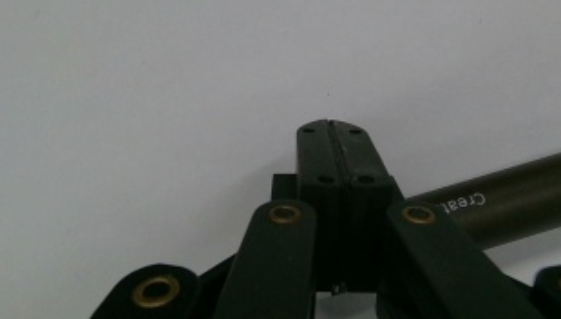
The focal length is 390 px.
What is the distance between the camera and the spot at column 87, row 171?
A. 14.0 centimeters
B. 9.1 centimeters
A
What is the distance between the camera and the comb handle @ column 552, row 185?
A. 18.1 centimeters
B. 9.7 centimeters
B
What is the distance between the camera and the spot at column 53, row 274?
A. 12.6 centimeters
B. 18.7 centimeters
A
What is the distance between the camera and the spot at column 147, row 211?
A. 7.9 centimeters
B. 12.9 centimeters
B
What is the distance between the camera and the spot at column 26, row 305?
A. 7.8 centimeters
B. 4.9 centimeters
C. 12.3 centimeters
C
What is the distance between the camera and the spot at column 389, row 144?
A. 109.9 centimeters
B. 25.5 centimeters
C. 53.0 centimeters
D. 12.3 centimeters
D
